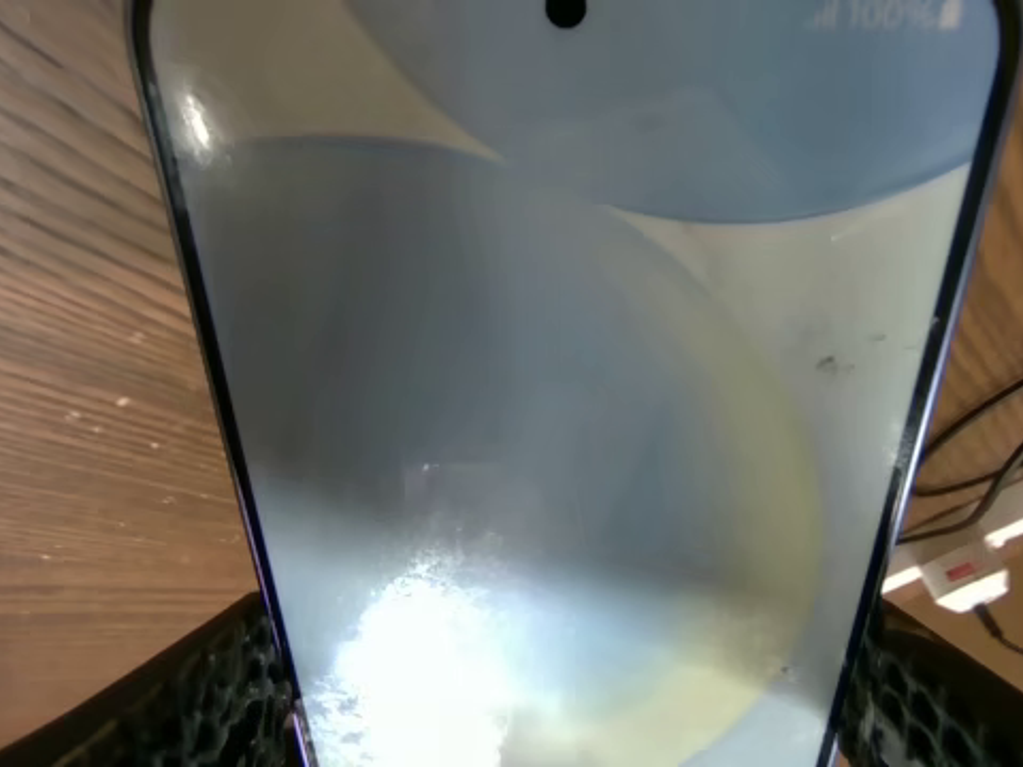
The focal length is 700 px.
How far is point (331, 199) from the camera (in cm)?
6.3
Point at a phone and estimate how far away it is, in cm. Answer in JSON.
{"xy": [578, 231], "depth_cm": 6.4}
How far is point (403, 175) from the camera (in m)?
0.062
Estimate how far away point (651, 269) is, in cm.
6.5
